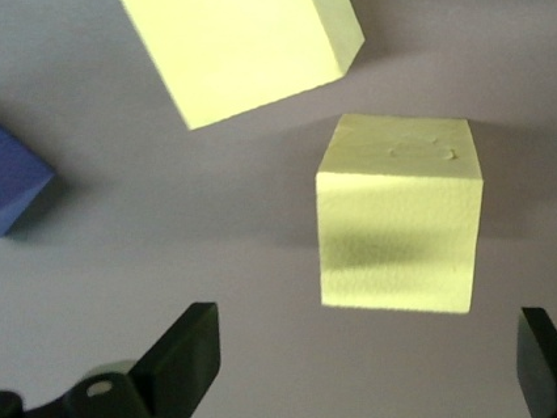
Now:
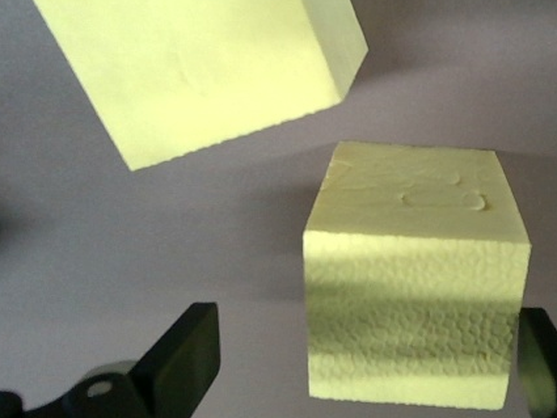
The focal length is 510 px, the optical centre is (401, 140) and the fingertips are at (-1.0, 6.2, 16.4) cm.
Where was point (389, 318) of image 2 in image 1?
[381, 239]
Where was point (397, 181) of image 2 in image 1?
[387, 140]
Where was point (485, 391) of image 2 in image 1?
[455, 297]
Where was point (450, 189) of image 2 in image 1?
[427, 145]
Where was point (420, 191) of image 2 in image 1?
[404, 147]
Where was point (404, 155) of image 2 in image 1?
[394, 123]
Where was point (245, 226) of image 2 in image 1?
[269, 183]
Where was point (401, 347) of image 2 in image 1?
[390, 263]
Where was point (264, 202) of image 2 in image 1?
[283, 163]
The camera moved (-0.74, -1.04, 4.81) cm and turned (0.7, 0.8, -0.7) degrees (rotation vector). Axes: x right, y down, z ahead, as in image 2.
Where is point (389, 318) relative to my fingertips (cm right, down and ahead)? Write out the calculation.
Same point in image 1: (381, 239)
Lens distortion: small
With the camera's turn undone = (381, 239) rotated by (-0.7, -0.8, 0.7) degrees = (373, 245)
Disparity in y = 245 - 318 = -73 px
Pixels from centre = 245 - 140 = 105 px
Depth = (focal length * move down - pixels from centre * move ahead) / disparity = (510 * (-1.04) - 105 * 4.81) / (-73) = (-530.4 - 505.05) / (-73) = -1035.45 / (-73) = 14.2 cm
Right of the camera = (x - centre x) * depth / focal length = (389 - 401) * 14.2 / 510 = -0.3 cm
Down from the camera = (y - centre y) * depth / focal length = (318 - 140) * 14.2 / 510 = 5.0 cm
Offset = (right, down, depth) - fingertips = (-0.3, 5.0, 14.2) - (-1.0, 6.2, 16.4) = (0.7, -1.2, -2.2) cm
If I closed now, would that point be between the fingertips? maybe
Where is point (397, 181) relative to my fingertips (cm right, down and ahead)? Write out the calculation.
Same point in image 1: (387, 140)
Lens distortion: small
With the camera's turn undone = (387, 140) rotated by (-0.7, -0.8, 0.7) degrees = (380, 146)
Disparity in y = 146 - 181 = -35 px
Pixels from centre = 146 - 140 = 6 px
Depth = (focal length * move down - pixels from centre * move ahead) / disparity = (510 * (-1.04) - 6 * 4.81) / (-35) = (-530.4 - 28.86) / (-35) = -559.26 / (-35) = 16.0 cm
Right of the camera = (x - centre x) * depth / focal length = (397 - 401) * 16.0 / 510 = -0.1 cm
Down from the camera = (y - centre y) * depth / focal length = (181 - 140) * 16.0 / 510 = 1.3 cm
Offset = (right, down, depth) - fingertips = (-0.1, 1.3, 16.0) - (-1.0, 6.2, 16.4) = (0.9, -4.9, -0.4) cm
If I closed now, would that point be between the fingertips? no
